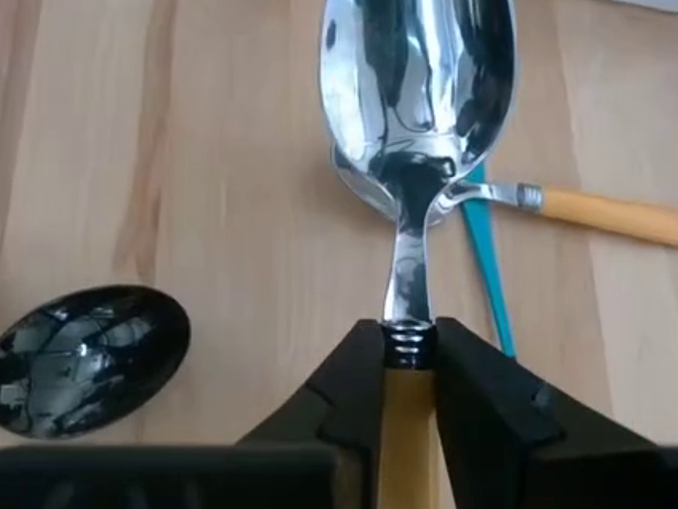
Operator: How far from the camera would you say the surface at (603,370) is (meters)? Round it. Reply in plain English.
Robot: The estimated depth of the surface at (603,370) from the camera is 0.22 m.
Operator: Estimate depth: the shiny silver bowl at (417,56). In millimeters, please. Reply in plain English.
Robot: The shiny silver bowl at (417,56) lies at roughly 111 mm from the camera.
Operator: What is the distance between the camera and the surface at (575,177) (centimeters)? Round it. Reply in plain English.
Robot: The camera is separated from the surface at (575,177) by 24 cm.
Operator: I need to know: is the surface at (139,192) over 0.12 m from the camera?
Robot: Yes.
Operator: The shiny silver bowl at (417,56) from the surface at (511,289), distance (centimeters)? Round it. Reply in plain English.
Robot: Going straight from the shiny silver bowl at (417,56) to the surface at (511,289) covers 13 cm.
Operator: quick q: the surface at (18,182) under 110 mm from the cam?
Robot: No.
